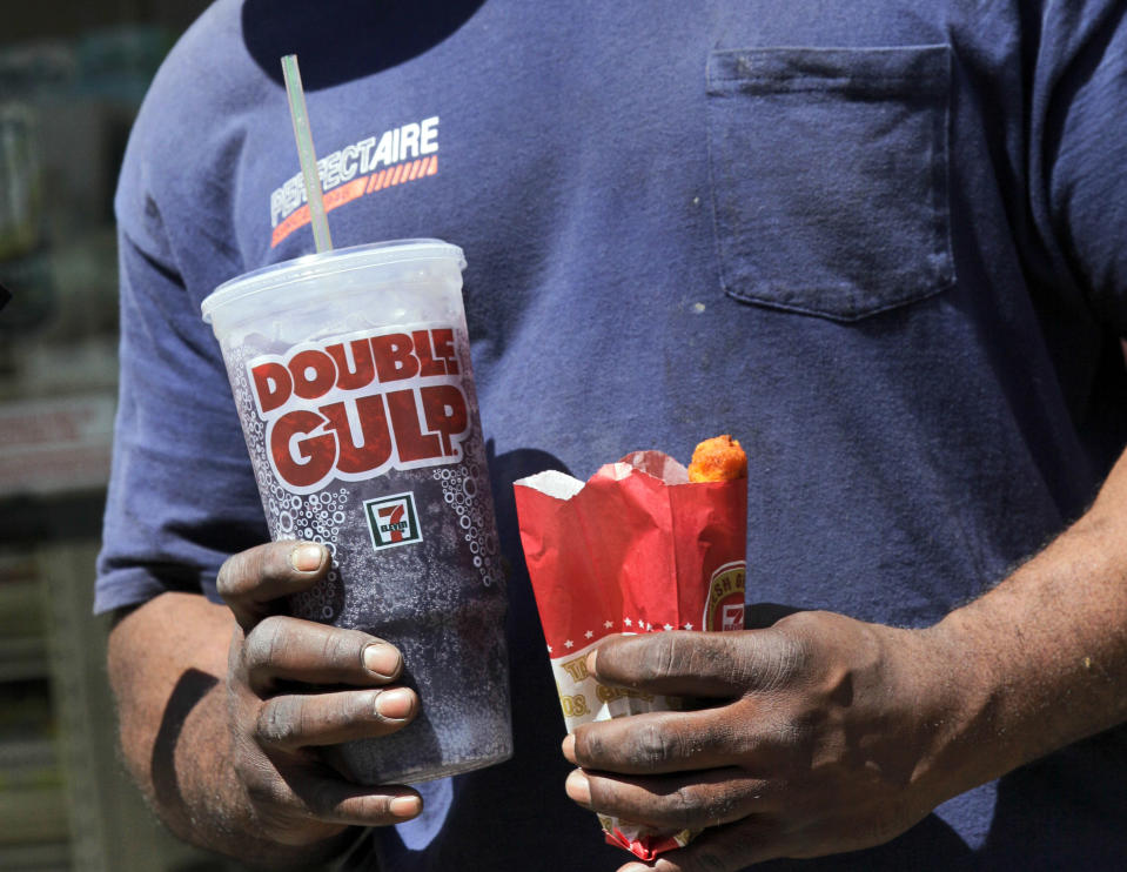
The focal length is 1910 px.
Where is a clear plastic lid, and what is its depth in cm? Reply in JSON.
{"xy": [327, 267], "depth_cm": 76.8}
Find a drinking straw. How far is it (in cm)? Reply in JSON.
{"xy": [306, 153], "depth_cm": 78.3}
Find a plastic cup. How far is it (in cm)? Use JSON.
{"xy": [381, 480], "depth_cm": 75.4}
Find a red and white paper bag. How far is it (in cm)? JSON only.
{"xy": [628, 578], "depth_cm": 75.5}
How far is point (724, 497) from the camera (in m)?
0.735
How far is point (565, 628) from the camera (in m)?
0.771
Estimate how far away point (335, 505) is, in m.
0.757
